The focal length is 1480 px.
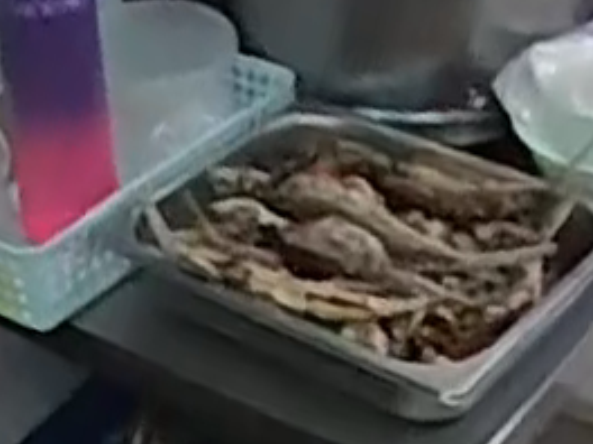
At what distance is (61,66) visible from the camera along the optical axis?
106.2 centimetres

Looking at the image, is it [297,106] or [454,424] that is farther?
[297,106]

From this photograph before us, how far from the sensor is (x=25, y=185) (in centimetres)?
116.5

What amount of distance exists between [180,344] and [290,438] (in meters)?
0.10

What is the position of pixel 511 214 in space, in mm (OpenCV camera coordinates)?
(161, -6, 1118)

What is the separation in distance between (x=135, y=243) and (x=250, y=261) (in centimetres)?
8.3

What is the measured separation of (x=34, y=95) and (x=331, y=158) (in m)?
0.23

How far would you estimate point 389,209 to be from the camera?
1.11 m

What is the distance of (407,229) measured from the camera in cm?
110.7

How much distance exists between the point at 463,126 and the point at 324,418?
0.32 metres

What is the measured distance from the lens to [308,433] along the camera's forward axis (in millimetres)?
1030

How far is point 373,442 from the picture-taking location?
3.276 feet

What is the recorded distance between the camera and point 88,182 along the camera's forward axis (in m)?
1.14

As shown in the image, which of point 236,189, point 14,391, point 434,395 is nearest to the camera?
point 434,395

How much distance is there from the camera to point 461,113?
1226 mm

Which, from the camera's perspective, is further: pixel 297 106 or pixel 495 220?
pixel 297 106

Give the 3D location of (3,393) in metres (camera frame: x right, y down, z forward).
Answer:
(-0.270, 0.159, 1.353)

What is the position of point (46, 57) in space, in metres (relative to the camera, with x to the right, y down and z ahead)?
(-0.182, -0.120, 1.062)

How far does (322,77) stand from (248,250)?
1.058 feet

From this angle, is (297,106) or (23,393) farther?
(23,393)

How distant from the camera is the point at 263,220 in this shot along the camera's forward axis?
1.03 m

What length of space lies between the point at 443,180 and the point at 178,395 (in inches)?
10.23

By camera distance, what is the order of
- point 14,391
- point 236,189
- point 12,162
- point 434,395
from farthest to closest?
point 14,391, point 12,162, point 236,189, point 434,395
